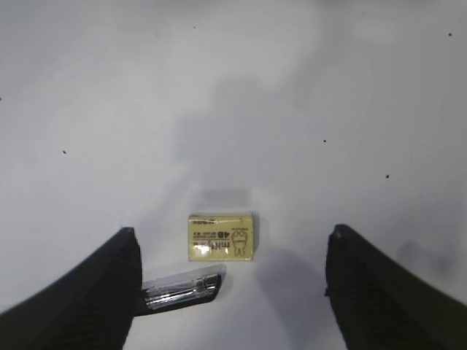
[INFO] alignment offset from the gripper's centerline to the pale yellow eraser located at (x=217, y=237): Left by 6 millimeters, then down by 32 millimeters.
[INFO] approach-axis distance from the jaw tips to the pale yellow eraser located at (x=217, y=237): 43 millimeters.
